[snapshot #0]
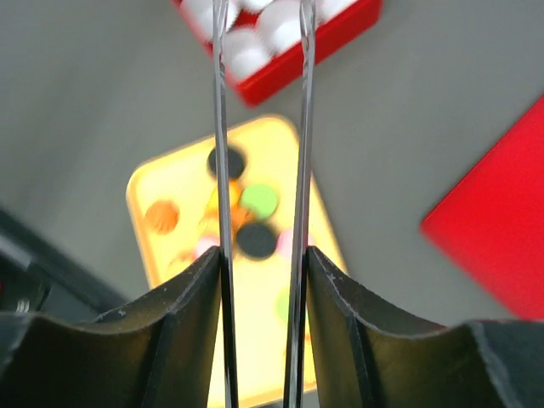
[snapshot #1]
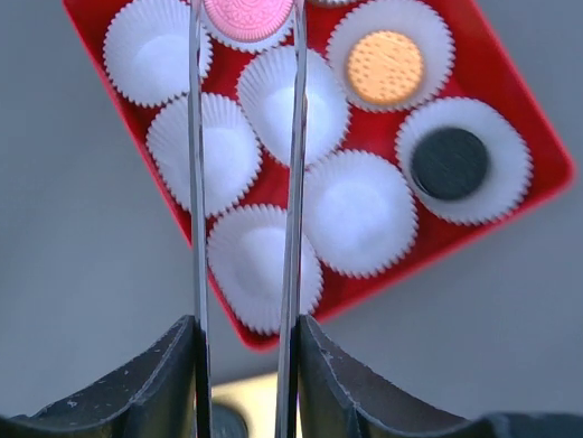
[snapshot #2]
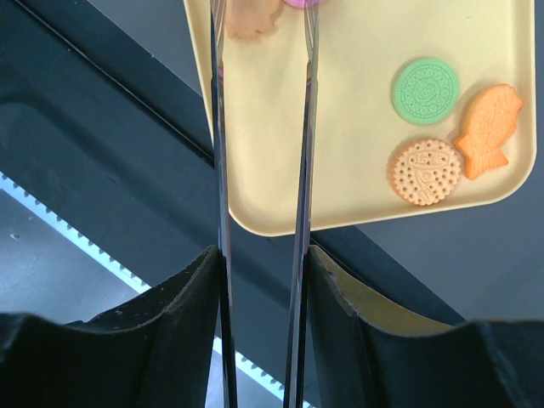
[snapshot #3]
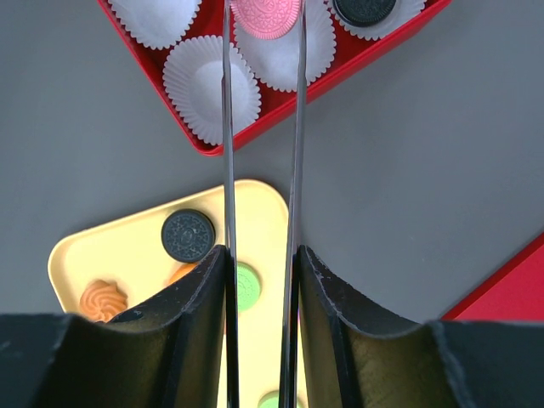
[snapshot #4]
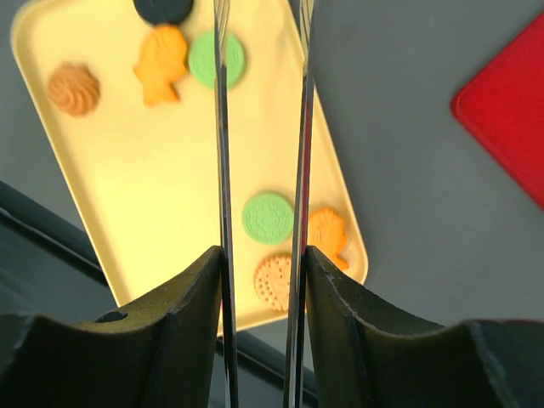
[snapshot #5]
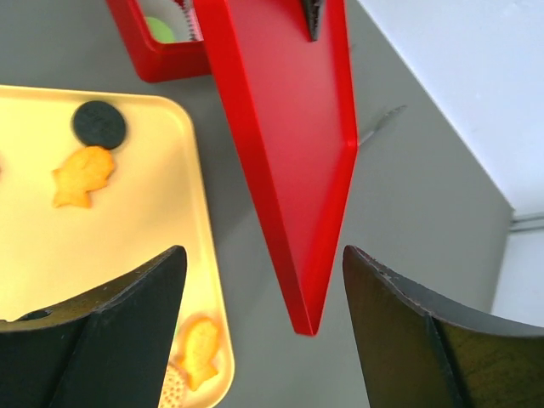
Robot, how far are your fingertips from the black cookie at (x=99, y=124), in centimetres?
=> 23.9
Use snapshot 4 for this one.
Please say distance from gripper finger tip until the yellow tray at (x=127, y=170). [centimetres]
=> 19.0
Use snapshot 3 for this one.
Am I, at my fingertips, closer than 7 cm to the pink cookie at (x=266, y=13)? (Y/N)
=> N
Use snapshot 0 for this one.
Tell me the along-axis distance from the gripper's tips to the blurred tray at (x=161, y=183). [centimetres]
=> 21.4
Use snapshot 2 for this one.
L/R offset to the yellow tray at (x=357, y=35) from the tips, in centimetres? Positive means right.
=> 6.3
